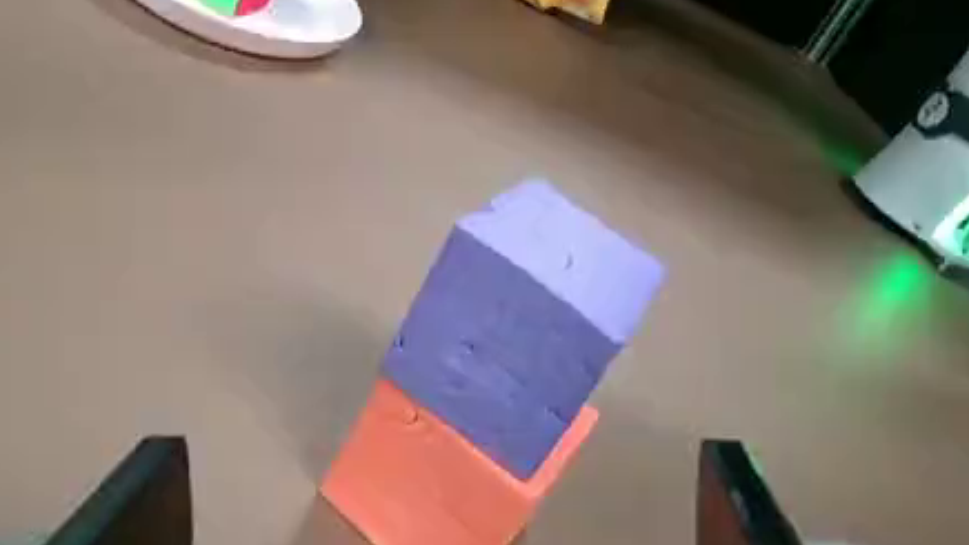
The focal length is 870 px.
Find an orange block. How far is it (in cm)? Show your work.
Pixel: (436, 481)
Edge pixels: (367, 402), (531, 517)
Size in the image = sqrt((531 - 367)**2 + (517 - 402)**2) = 200 px
Real size ~ 6.3 cm
Distance = focal length * real size / size in the image = 870 * 6.3 / 200 = 27.4 cm
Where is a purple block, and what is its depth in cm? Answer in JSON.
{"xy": [525, 303], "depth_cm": 24.8}
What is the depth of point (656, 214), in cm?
63.9
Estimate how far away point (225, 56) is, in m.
0.53
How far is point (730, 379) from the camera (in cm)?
49.4
